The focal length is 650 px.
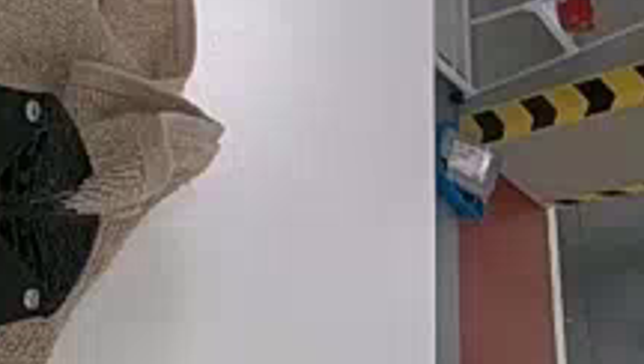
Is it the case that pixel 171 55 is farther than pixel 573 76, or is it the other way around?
pixel 573 76

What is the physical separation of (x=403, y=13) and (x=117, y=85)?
1.049ft

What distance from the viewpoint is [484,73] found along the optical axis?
7.921 feet

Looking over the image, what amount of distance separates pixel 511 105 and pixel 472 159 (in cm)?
27.4

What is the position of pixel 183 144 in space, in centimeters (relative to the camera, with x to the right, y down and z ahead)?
(-5.6, -1.5, 26.2)

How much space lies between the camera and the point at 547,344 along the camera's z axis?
2.669 meters

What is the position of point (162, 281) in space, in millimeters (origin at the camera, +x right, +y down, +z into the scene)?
(-70, 44, 283)

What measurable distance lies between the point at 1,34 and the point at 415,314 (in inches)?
11.92

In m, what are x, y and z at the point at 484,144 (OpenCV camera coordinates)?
(0.595, -0.135, 2.390)

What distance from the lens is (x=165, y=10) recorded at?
11.66 inches

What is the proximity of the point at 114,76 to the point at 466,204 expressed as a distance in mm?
2024

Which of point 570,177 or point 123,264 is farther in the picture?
point 570,177

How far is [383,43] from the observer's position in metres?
0.480

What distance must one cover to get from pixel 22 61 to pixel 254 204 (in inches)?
5.49

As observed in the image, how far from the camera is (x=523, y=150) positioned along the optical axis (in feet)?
8.043

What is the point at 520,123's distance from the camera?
2.286 metres

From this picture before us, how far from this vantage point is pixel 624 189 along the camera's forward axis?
267.8 centimetres

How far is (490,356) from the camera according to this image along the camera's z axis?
2.241 meters

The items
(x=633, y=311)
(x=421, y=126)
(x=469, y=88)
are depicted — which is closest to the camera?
(x=421, y=126)

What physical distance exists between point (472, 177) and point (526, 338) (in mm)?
780

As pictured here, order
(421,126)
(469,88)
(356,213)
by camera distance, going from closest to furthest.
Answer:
(356,213) → (421,126) → (469,88)

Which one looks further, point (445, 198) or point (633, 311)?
point (633, 311)

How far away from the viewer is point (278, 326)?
0.330 m
